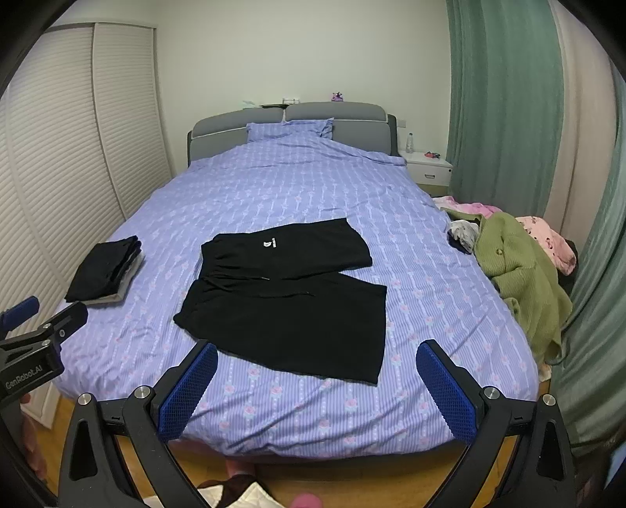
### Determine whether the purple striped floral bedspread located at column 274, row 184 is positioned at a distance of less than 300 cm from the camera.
Yes.

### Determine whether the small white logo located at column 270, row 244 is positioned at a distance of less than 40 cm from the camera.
No.

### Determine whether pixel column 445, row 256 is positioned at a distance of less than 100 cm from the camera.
Yes.

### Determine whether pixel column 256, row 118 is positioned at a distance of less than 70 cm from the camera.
No.

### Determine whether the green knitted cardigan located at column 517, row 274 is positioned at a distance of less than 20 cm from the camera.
No.

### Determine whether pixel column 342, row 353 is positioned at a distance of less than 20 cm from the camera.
No.

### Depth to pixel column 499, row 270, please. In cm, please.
65.6 cm.

